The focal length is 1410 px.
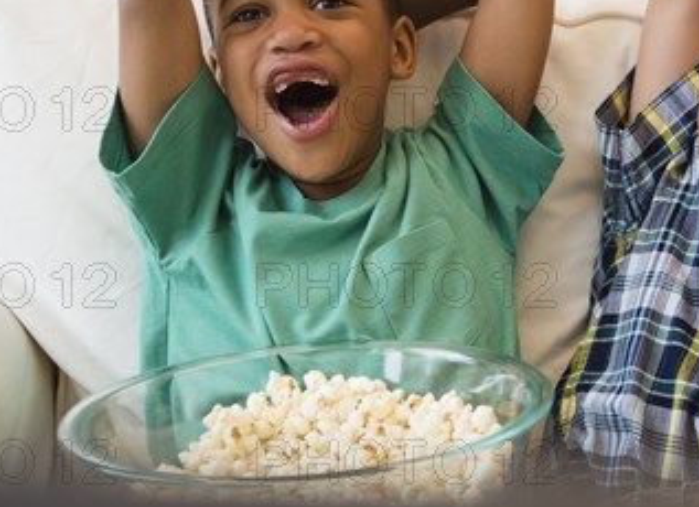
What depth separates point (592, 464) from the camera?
123cm

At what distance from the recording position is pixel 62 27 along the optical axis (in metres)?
1.39

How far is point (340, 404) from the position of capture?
104 cm

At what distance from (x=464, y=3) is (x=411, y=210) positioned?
0.26 metres

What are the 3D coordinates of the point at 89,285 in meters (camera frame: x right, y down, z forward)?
(-0.24, 0.03, 1.32)

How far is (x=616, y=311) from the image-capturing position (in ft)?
4.20

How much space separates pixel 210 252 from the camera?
128cm

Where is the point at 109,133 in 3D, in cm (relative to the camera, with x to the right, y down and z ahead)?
(-21, -11, 125)

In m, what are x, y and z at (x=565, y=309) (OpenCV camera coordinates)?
(0.21, 0.05, 1.35)

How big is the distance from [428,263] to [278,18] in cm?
26

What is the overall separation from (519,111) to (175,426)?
0.45 m

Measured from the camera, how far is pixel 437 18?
4.65 ft

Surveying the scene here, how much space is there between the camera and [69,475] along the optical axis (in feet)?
3.71

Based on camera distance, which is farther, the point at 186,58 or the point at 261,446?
the point at 186,58

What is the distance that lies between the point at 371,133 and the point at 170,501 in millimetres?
1067

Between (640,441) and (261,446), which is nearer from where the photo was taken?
(261,446)

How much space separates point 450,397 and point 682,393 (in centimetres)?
27

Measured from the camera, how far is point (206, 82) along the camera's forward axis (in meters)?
1.28

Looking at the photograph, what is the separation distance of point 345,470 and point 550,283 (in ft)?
1.79

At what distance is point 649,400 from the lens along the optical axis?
1.22 metres
